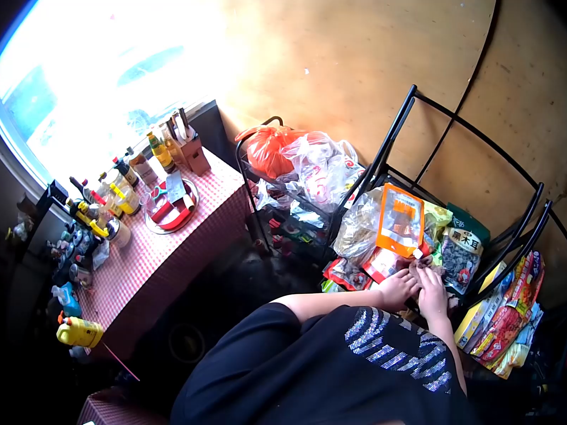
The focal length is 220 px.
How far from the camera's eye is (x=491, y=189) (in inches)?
17.28

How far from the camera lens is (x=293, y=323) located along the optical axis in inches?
12.03

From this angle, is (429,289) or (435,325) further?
(429,289)

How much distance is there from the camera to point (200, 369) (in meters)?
0.189

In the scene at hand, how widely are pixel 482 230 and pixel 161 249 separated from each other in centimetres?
117.5

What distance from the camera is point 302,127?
2.832 feet

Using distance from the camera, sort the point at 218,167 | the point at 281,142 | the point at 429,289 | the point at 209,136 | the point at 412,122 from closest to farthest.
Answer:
the point at 429,289 < the point at 412,122 < the point at 281,142 < the point at 218,167 < the point at 209,136

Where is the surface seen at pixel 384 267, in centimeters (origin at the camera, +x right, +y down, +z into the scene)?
(27.4, 14.9, 53.4)

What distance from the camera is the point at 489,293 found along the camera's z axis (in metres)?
0.410

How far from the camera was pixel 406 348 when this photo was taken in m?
0.243

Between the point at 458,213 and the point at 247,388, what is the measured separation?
704 millimetres

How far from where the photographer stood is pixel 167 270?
79.4cm

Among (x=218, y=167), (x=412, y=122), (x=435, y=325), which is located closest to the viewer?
(x=435, y=325)

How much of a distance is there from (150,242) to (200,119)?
2.763ft

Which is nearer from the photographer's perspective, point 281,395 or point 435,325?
point 281,395

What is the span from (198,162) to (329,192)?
2.002 ft

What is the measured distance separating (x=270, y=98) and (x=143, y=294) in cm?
101.6

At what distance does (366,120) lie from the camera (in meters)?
0.645

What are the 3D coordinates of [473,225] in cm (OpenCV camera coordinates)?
(59.4, 3.5, 49.0)

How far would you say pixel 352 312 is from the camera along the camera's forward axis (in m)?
0.316

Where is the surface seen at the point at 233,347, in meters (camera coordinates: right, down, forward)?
(-0.065, 0.171, 0.233)

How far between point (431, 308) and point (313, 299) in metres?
0.306
